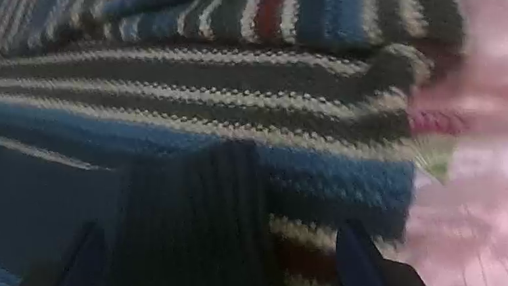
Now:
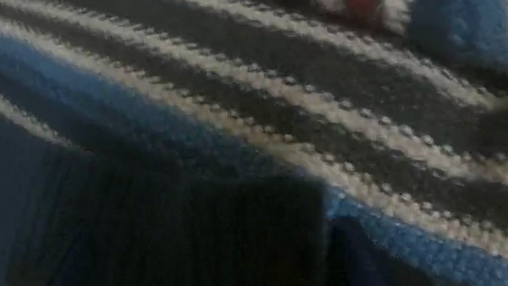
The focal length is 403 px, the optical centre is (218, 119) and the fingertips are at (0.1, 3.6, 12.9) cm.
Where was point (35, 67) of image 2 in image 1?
[74, 125]
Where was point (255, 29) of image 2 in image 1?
[211, 66]
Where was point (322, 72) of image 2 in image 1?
[253, 80]
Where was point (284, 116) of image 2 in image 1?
[234, 113]
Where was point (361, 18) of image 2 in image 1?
[269, 41]
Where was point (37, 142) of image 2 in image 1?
[80, 172]
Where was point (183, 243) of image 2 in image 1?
[186, 207]
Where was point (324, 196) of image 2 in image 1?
[258, 147]
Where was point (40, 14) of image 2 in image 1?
[70, 89]
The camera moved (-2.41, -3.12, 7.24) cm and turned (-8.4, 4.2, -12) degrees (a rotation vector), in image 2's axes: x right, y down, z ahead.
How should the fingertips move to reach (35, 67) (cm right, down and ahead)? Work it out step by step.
Same point in image 1: (74, 125)
Lens distortion: too large to triangulate
Depth by eye: about 18.1 cm
Right of the camera: about -8.9 cm
Down from the camera: about -2.5 cm
Offset = (right, down, depth) - fingertips = (-8.9, -2.5, 18.1) - (0.1, 3.6, 12.9) = (-9.0, -6.1, 5.2) cm
Would closing now pinch that exact spot? no
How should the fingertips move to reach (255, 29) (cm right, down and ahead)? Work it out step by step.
Same point in image 1: (211, 66)
Lens distortion: small
With the camera's turn undone = (211, 66) rotated by (8.4, -4.2, 12) degrees = (199, 1)
Disparity in x = 199 - 255 = -56 px
Pixels from centre = 199 - 218 = -19 px
Depth = (focal length * move right - pixels from centre * move ahead) / disparity = (403 * (-2.41) - (-19) * 7.24) / (-56) = (-971.23 - (-137.56)) / (-56) = -833.67 / (-56) = 14.9 cm
Right of the camera = (x - centre x) * depth / focal length = (255 - 218) * 14.9 / 403 = 1.4 cm
Down from the camera = (y - centre y) * depth / focal length = (29 - 119) * 14.9 / 403 = -3.3 cm
Offset = (right, down, depth) - fingertips = (1.4, -3.3, 14.9) - (0.1, 3.6, 12.9) = (1.3, -6.9, 2.0) cm
Would closing now pinch that exact spot? no
